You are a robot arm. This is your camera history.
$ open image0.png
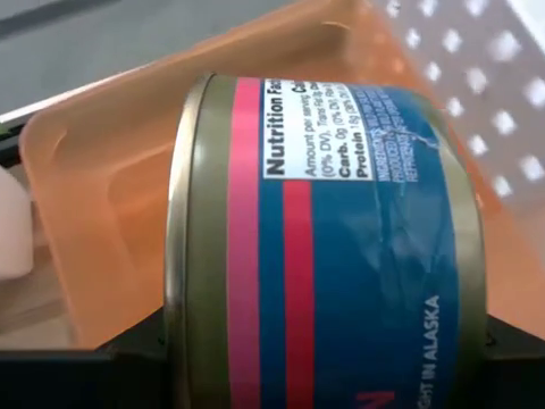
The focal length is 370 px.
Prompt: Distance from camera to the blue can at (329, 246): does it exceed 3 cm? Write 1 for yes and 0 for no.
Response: 1

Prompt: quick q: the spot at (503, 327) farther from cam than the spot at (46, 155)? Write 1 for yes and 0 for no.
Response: 0

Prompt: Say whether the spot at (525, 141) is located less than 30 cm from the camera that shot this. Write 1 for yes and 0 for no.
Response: 1

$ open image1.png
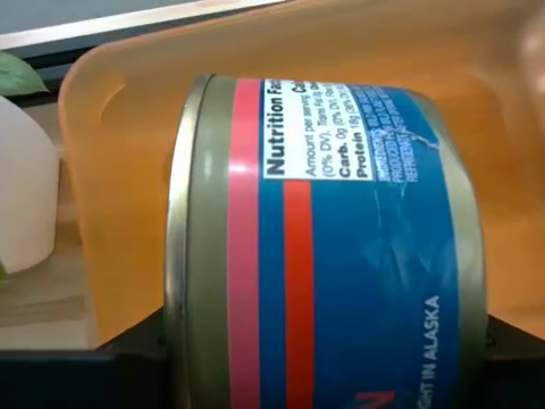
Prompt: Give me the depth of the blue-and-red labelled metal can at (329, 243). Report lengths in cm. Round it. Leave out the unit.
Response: 5

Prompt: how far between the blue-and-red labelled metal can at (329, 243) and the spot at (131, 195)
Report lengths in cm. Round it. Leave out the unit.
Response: 13

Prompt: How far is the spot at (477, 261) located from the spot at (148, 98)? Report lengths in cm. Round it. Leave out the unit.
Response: 13

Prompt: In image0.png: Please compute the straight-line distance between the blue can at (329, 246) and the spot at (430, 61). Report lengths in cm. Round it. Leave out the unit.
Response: 15

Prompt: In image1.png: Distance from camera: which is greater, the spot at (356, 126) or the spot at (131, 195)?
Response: spot at (131, 195)

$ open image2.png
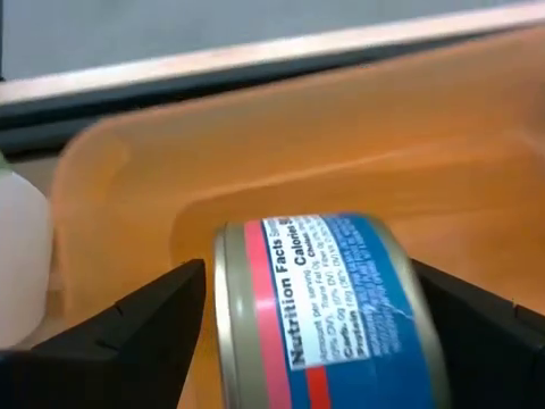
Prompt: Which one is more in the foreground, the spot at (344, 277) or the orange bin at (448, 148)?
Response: spot at (344, 277)

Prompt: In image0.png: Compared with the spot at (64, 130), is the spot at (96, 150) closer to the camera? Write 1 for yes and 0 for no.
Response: 0

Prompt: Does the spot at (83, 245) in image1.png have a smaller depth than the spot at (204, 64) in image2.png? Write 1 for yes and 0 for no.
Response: 1

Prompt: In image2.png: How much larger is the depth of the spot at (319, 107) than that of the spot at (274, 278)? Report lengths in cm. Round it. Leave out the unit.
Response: 4

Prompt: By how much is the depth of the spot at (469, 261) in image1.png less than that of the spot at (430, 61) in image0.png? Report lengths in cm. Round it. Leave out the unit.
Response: 11

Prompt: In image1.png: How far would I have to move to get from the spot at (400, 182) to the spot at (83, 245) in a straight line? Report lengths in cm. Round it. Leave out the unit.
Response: 9

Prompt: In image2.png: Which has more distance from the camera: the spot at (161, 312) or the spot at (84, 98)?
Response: spot at (84, 98)

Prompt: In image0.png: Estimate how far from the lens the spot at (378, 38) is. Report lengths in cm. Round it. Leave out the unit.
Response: 19

